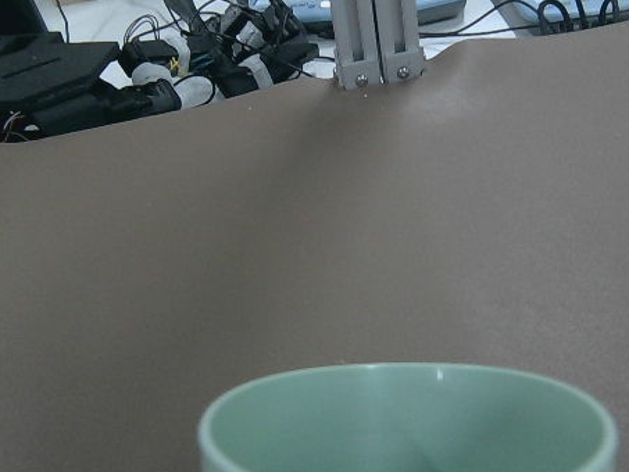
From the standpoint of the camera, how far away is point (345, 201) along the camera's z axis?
413mm

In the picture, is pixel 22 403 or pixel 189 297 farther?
pixel 189 297

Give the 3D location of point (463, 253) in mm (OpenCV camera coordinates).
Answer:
(84, 10, 361)

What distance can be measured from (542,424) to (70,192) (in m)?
0.40

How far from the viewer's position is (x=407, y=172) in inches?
16.64

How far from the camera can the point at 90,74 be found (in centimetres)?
57.5

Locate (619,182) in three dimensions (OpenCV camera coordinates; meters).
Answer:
(0.184, -0.032, 0.379)

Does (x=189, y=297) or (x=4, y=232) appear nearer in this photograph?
(x=189, y=297)

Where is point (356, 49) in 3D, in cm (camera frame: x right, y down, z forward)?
(3.2, -14.2, 48.5)

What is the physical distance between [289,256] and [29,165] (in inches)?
9.88

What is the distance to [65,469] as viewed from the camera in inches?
12.17

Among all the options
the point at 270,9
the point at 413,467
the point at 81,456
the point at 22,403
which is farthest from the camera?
the point at 270,9

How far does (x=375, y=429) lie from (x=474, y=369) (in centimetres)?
3.0

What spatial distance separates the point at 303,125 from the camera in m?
0.48

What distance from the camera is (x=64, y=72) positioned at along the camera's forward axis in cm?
57.9

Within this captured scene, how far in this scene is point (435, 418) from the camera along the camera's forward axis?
0.17m

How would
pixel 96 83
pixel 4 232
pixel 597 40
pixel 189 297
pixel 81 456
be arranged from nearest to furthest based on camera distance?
1. pixel 81 456
2. pixel 189 297
3. pixel 4 232
4. pixel 597 40
5. pixel 96 83

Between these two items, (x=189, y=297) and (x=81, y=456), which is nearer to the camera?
(x=81, y=456)

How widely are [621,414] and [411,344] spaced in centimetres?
9.9

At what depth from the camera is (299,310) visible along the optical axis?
1.161ft

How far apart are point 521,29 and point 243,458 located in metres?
0.69

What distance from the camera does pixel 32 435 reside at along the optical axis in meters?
0.33

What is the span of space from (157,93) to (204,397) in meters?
0.41
